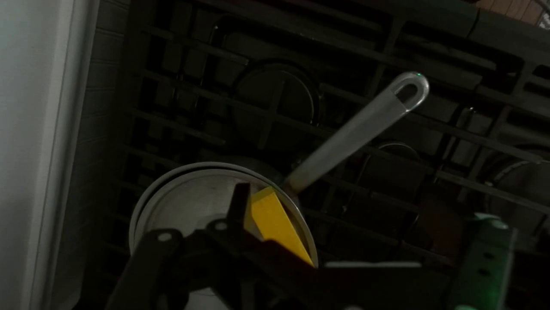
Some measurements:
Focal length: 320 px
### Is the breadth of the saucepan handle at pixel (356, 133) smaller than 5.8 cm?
Yes

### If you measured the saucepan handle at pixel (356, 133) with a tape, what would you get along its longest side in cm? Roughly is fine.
It's 15 cm long.

